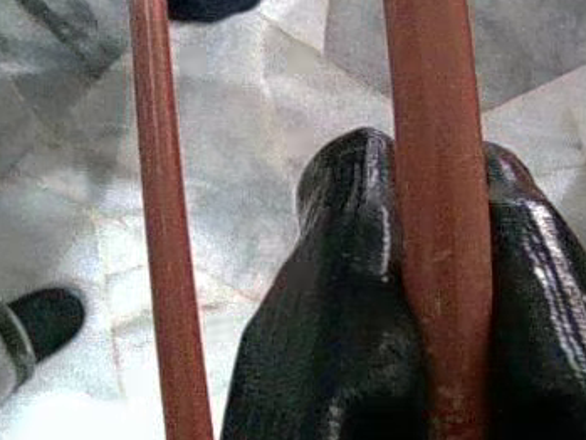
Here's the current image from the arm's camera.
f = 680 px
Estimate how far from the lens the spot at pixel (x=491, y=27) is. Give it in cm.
89.3 centimetres

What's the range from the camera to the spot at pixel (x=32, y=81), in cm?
73.8 centimetres

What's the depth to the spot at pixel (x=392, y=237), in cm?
6.8 centimetres

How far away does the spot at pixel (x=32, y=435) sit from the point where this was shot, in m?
0.705 metres

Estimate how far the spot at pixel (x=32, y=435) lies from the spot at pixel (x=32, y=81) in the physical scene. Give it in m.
0.352 metres

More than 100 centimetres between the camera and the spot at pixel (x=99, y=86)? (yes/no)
no

